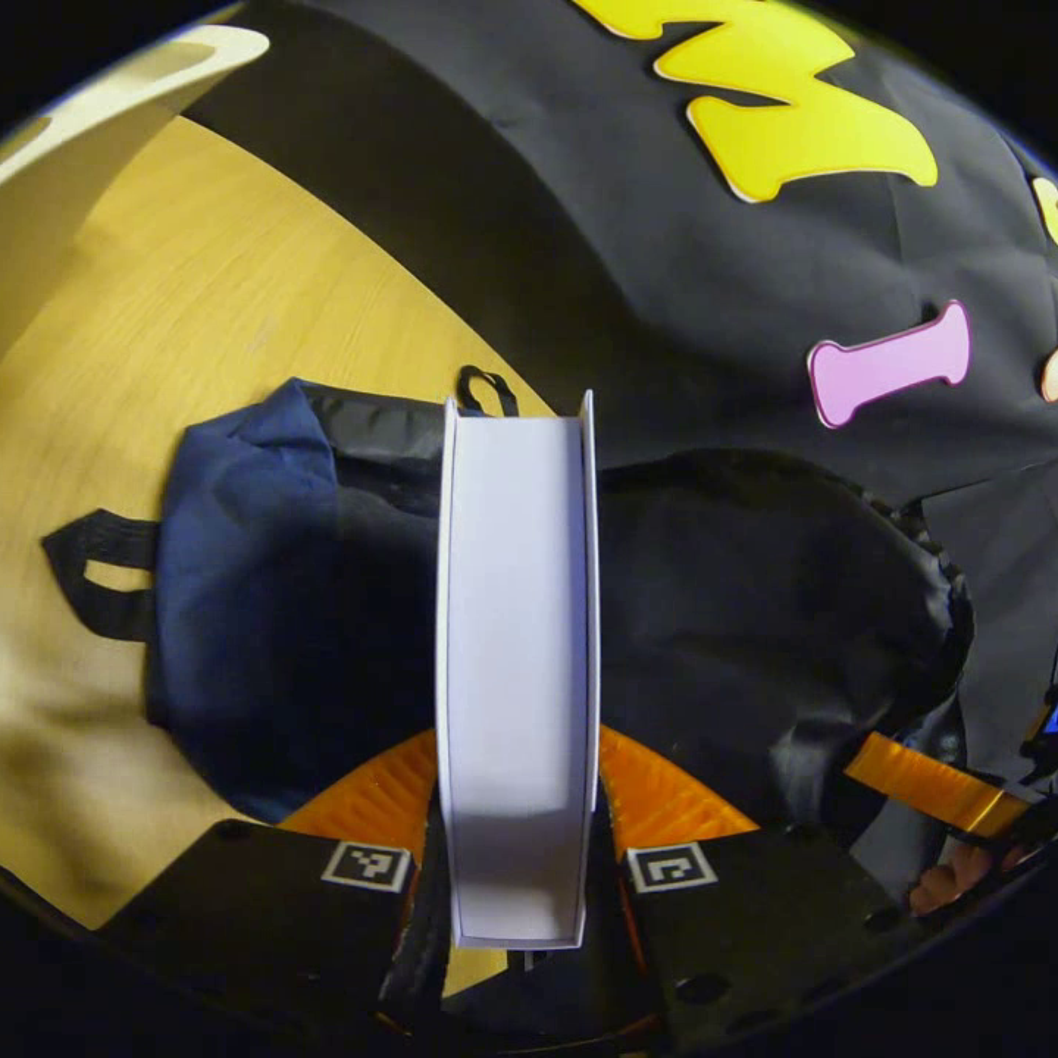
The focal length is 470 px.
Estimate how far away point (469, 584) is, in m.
0.10
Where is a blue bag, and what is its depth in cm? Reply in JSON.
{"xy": [253, 588], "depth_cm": 19.7}
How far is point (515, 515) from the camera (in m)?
0.11
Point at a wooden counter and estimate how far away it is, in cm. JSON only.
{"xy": [180, 296], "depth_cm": 19.1}
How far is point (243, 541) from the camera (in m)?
0.20
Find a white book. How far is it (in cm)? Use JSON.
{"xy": [517, 647], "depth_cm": 10.1}
